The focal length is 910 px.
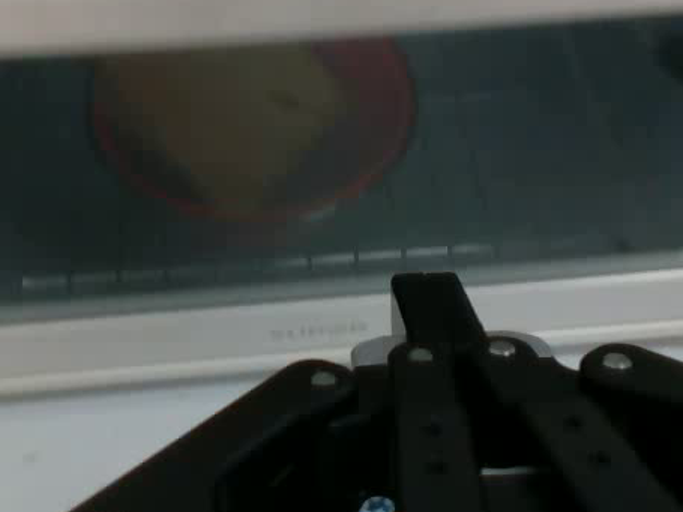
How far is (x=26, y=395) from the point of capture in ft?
1.489

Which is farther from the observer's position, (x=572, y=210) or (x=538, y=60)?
(x=572, y=210)

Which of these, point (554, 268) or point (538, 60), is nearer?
point (538, 60)

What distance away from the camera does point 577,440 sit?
11.9 centimetres

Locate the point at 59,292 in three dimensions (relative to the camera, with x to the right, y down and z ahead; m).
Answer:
(-0.119, 0.015, 0.380)

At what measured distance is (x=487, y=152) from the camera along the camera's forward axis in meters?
0.349

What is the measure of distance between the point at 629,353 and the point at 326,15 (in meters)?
0.096

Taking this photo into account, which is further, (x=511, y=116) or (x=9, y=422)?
(x=9, y=422)

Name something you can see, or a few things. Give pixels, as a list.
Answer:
- oven window (287, 164)
- red plate (383, 120)

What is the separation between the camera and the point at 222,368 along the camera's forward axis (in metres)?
0.439

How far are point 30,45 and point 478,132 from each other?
0.613 feet

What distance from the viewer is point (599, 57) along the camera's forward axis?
310mm

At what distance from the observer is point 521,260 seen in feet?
1.336

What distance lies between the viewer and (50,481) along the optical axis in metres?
0.431

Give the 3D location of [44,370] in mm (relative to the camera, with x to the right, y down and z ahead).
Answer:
(-139, 54, 422)

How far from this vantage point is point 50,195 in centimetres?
33.5

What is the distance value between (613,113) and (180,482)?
26.1 cm

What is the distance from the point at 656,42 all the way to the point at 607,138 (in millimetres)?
50
